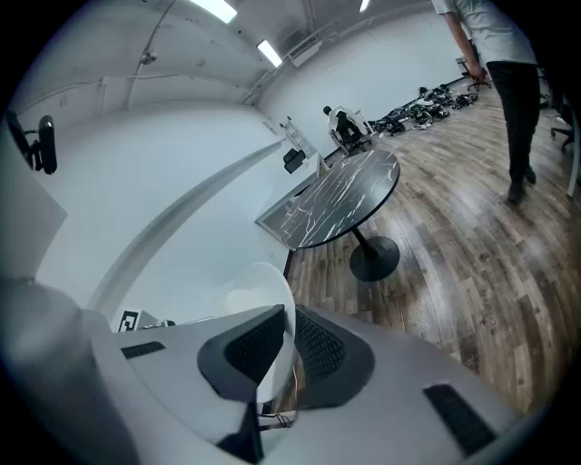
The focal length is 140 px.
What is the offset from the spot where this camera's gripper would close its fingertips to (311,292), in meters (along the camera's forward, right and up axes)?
(1.178, 0.209, -0.516)

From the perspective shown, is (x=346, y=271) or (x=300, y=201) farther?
(x=346, y=271)

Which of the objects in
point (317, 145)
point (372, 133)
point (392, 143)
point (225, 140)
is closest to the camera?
point (225, 140)

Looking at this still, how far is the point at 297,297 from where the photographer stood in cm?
137.6

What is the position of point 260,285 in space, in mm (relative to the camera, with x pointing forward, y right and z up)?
(145, -34, -56)

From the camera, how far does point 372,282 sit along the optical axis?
0.92 m

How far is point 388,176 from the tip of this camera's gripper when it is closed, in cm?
60.0

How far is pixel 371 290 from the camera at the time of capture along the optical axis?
0.89m

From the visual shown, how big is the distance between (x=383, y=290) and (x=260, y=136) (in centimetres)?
344.6

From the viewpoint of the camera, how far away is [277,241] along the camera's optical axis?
6.152 ft

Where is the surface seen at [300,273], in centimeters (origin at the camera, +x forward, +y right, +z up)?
(159.6, 10.3, -46.0)

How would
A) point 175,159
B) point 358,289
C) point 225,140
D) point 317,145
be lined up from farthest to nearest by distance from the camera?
point 317,145 → point 225,140 → point 175,159 → point 358,289

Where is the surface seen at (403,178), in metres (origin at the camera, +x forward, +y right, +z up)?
(1.284, 1.326, 0.673)

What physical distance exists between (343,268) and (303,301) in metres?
0.51

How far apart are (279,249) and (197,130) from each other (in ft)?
6.71

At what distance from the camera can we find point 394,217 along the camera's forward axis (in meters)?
1.11

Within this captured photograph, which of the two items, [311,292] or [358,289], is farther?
[311,292]

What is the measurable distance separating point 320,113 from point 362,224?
4.00 metres

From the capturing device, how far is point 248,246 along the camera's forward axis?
1491mm

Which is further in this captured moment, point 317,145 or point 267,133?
point 317,145

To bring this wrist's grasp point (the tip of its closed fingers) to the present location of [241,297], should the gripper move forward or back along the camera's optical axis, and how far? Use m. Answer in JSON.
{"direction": "forward", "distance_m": 0.045}

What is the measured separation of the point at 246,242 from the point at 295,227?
2.957 feet

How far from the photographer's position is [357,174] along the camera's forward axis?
64.9cm

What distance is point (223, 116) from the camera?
196.0 cm

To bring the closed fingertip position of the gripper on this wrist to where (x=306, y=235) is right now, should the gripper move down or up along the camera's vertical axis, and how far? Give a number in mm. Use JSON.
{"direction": "up", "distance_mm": 51}

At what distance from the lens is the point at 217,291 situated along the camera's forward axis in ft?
3.46

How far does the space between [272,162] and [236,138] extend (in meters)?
0.95
